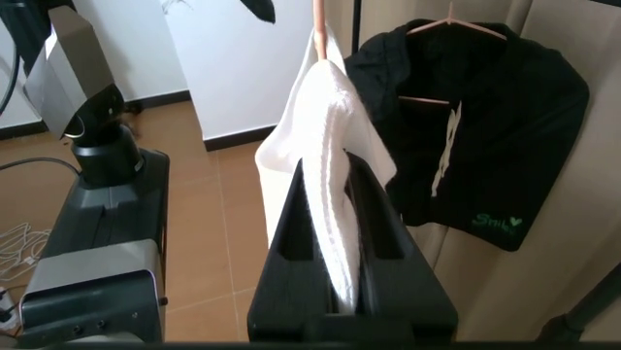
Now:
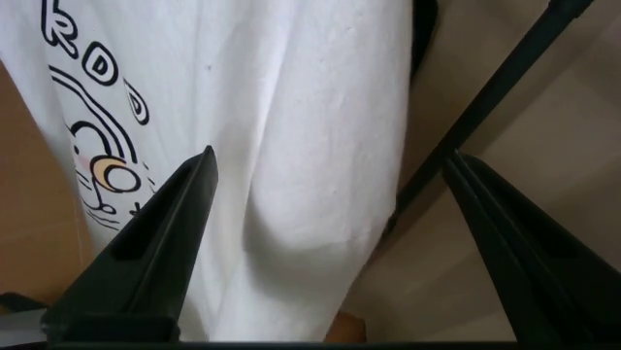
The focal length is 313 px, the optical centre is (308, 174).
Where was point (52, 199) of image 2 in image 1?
[215, 275]
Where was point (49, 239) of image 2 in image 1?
[213, 311]
